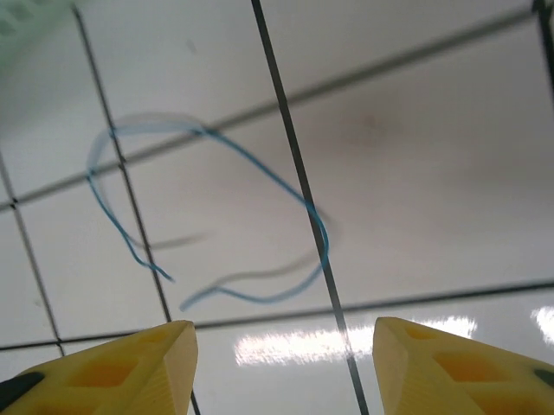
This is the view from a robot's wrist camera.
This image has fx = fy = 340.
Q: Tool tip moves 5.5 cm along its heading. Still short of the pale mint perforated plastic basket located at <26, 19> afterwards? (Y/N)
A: Y
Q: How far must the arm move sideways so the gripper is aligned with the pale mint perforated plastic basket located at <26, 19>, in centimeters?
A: 13.1 cm left
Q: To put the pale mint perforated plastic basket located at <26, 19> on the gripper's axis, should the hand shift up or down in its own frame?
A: up
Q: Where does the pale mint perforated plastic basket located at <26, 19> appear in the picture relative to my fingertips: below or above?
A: above
